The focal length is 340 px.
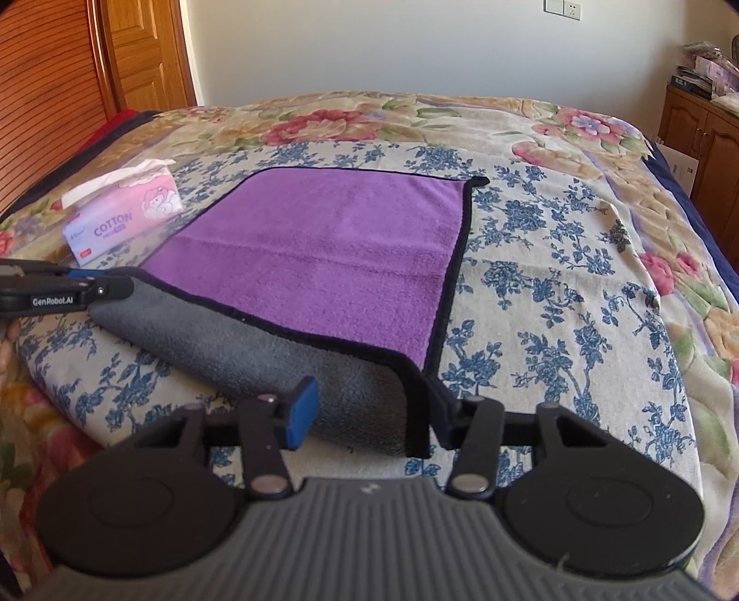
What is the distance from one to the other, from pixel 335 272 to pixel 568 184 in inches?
13.90

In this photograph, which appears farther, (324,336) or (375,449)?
(324,336)

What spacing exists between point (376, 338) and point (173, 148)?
755mm

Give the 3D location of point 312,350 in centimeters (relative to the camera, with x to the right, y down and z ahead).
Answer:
(-3.3, 2.6, 18.8)

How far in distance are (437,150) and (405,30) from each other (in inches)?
49.86

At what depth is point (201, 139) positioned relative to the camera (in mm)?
691

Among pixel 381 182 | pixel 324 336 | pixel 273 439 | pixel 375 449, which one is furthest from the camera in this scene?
pixel 381 182

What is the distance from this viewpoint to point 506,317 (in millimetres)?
225

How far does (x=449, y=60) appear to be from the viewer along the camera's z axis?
1.24m

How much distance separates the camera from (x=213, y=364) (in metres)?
0.18

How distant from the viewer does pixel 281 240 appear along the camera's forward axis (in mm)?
296

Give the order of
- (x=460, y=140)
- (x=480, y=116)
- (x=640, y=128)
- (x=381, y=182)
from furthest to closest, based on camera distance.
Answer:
(x=640, y=128), (x=480, y=116), (x=460, y=140), (x=381, y=182)

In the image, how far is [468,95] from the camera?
1339 millimetres

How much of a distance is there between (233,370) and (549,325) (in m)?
0.21

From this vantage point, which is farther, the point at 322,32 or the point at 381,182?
the point at 322,32

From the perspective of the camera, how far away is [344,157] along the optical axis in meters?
0.46

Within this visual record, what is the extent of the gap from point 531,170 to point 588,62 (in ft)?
4.36

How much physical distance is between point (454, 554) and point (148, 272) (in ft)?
0.99

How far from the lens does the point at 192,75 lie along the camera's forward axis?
146.4cm

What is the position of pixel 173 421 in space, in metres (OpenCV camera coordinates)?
(-0.053, 0.032, 0.076)

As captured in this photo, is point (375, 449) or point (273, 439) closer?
point (273, 439)

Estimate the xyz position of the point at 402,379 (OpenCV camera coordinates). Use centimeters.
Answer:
(1.5, 3.6, 16.1)

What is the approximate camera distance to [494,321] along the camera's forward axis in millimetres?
223
